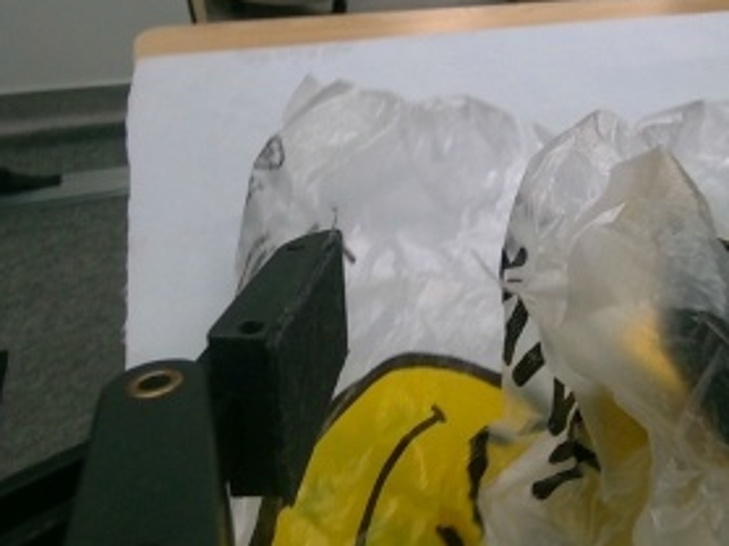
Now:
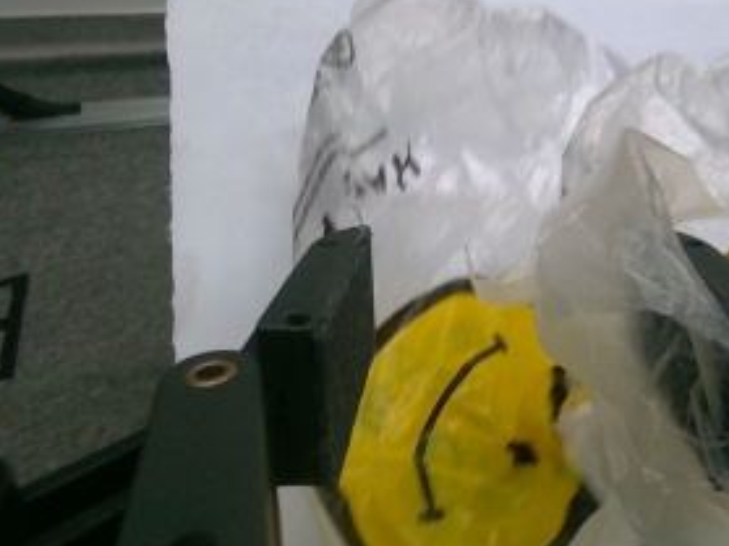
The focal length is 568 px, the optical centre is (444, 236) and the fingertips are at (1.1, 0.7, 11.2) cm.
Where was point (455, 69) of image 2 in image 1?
[381, 160]
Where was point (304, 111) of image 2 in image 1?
[240, 212]
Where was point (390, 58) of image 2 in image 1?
[318, 157]
